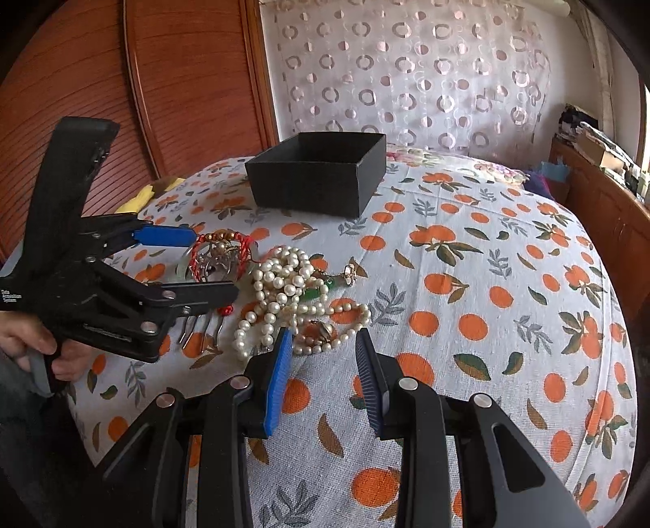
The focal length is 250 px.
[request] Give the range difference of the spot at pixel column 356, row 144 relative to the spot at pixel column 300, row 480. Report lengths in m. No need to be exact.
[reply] about 0.20 metres
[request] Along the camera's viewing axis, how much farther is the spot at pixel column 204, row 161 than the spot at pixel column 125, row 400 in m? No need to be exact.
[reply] about 0.83 metres
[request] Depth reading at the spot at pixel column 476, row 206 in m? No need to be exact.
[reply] about 0.24 metres
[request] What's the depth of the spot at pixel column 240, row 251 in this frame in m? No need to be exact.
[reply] about 0.19 metres
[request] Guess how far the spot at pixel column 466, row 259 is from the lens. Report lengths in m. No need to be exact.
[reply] about 0.18 metres
